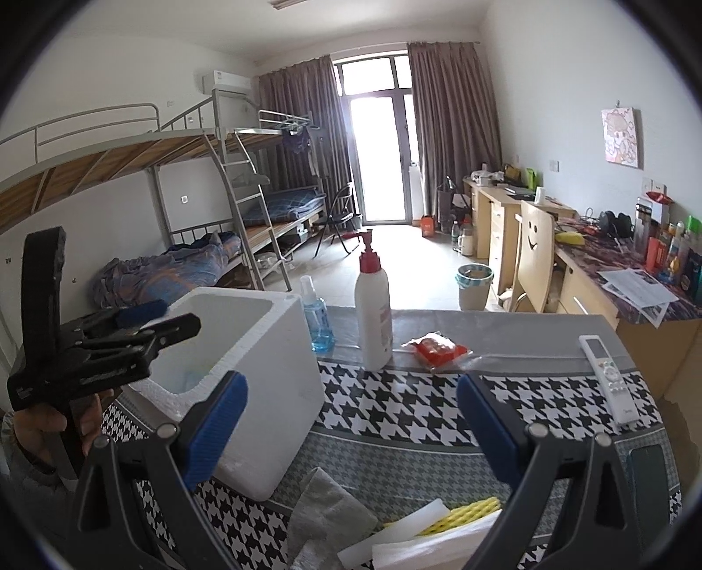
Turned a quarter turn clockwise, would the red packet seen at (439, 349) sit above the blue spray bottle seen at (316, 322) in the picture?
no
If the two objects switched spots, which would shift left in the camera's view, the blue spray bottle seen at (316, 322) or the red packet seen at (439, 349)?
the red packet
